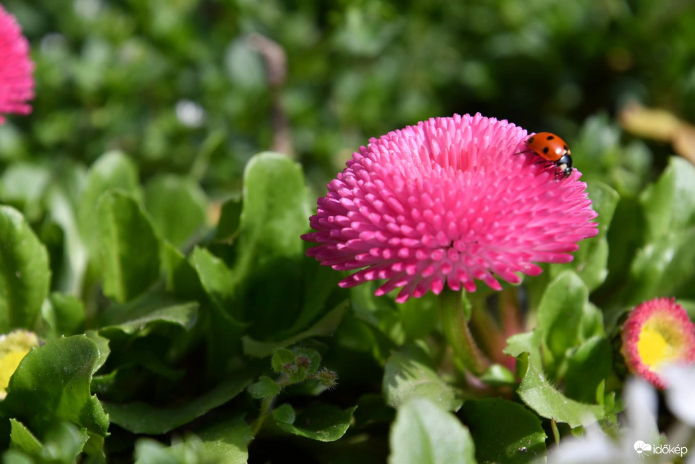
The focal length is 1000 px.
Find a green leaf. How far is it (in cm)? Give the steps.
Position in the image: (271, 242)
Opposite edges: (267, 336), (275, 153)
Apparent span = √((275 - 267)² + (336 - 153)²) = 183 px
Real span ≈ 3.1 cm
Depth = focal length × real span / apparent span = 1000 × 3.1 / 183 = 16.9 cm
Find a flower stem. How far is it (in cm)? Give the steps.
Position in the image: (460, 332)
Opposite edges: (442, 290), (477, 374)
Apparent span = √((477 - 442)² + (374 - 290)²) = 91 px
Real span ≈ 1.3 cm
Depth = focal length × real span / apparent span = 1000 × 1.3 / 91 = 14.3 cm
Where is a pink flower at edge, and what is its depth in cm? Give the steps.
Position in the image: (447, 209)
Opposite edges: (310, 220), (587, 199)
Apparent span = √((587 - 310)² + (220 - 199)²) = 278 px
Real span ≈ 3.5 cm
Depth = focal length × real span / apparent span = 1000 × 3.5 / 278 = 12.6 cm
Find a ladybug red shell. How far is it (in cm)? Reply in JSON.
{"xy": [552, 151], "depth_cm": 13.0}
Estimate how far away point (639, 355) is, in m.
0.15
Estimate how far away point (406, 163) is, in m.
0.13
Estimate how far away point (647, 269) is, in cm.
16.7
